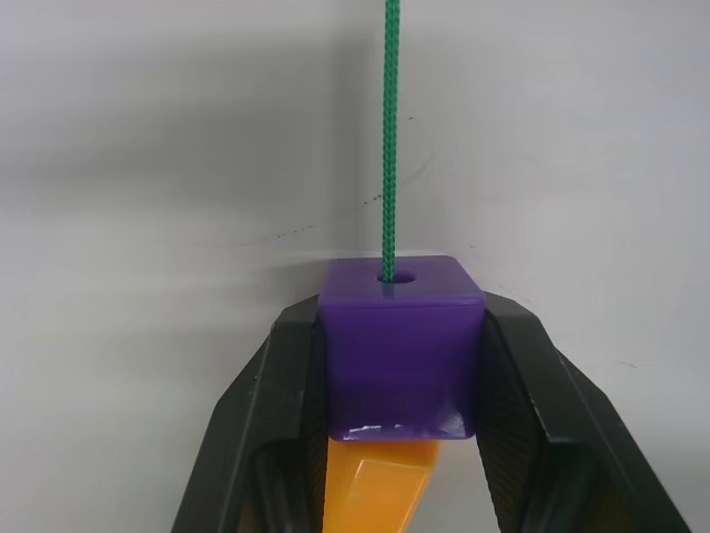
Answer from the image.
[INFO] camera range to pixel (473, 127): 8.9 cm
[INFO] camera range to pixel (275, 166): 9.3 cm
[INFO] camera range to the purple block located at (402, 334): 7.6 cm
